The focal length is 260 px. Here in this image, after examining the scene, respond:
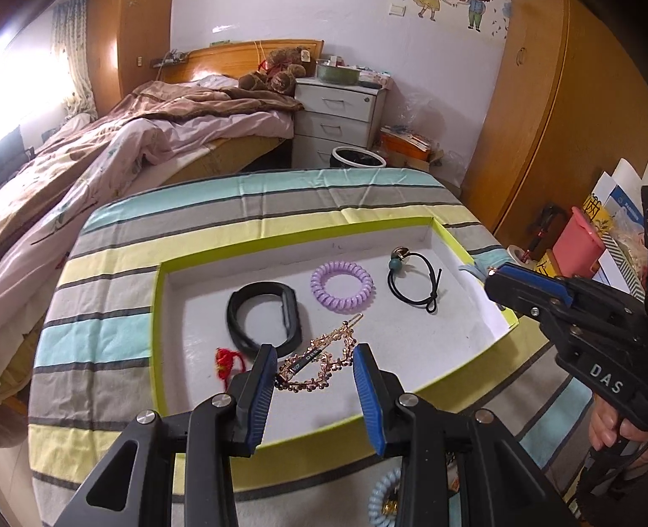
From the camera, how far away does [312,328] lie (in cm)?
19.1

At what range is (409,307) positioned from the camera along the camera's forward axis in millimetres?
216

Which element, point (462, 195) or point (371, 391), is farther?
point (462, 195)

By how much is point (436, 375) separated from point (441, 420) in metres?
0.120

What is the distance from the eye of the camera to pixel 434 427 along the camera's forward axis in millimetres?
60

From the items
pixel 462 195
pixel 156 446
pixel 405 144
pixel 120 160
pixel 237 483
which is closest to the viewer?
pixel 156 446

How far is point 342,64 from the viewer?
125.1 centimetres

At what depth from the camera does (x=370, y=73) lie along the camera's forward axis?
112.6 centimetres

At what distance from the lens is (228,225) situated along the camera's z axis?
0.271 meters

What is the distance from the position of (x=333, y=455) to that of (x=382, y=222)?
20.7cm

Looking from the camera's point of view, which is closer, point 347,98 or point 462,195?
point 347,98

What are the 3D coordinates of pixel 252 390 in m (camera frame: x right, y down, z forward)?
(-0.025, 0.044, 0.080)

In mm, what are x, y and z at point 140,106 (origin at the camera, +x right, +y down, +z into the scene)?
(-1224, -1109, 1191)

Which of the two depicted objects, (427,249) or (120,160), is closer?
(427,249)

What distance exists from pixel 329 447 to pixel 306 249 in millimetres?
163

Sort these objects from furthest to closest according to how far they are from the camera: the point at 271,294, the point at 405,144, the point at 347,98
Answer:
1. the point at 405,144
2. the point at 347,98
3. the point at 271,294

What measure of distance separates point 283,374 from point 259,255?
0.125 metres

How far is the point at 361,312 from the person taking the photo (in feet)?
0.675

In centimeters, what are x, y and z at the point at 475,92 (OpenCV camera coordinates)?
(89.0, -102.8, 108.4)

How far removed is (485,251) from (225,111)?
1025mm

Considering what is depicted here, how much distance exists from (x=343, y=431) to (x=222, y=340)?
107mm

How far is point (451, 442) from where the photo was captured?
58 millimetres

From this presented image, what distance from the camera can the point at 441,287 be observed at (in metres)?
0.238
